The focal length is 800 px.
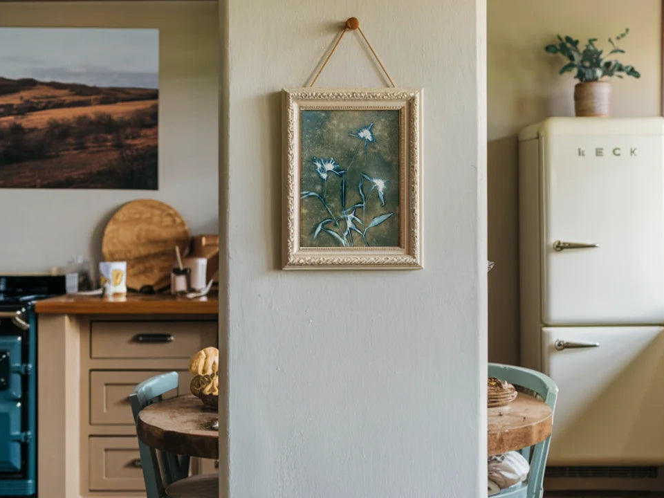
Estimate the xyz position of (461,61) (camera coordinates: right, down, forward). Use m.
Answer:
(0.30, -0.43, 1.86)

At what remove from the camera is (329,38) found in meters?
1.85

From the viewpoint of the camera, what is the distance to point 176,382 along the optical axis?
9.27 ft

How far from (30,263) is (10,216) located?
0.88ft

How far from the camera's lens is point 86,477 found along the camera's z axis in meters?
3.66

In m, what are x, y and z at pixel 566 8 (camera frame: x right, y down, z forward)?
(1.20, -1.23, 4.06)

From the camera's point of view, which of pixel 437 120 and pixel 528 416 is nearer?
pixel 437 120

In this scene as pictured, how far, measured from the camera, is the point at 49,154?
13.9 feet

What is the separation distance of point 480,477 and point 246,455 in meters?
0.55

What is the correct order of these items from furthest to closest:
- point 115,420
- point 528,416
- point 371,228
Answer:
point 115,420
point 528,416
point 371,228

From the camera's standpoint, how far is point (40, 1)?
13.8ft

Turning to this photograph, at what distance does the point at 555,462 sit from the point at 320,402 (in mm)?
2232

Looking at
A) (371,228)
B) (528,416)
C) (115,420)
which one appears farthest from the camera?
(115,420)

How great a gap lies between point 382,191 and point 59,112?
290 centimetres

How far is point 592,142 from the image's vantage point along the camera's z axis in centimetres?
365

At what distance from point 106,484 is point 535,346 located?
2078 mm

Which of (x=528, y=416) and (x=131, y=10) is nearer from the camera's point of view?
(x=528, y=416)

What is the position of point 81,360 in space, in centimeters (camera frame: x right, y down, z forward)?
(-114, 50, 368)

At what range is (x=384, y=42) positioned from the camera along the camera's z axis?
1.85 meters

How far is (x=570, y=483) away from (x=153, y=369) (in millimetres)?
2054

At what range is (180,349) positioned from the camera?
145 inches

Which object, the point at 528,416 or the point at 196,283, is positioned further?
the point at 196,283

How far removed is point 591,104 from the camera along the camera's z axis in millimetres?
3789
